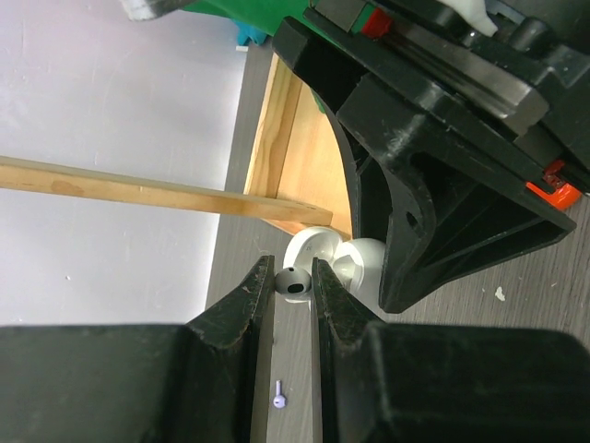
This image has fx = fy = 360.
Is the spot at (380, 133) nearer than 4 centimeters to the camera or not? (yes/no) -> no
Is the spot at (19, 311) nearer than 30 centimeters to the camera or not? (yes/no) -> no
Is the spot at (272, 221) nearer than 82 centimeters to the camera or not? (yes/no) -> yes
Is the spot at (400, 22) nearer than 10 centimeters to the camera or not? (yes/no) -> yes
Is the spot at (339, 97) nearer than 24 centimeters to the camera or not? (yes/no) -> yes
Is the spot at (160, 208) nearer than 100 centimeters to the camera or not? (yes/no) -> yes
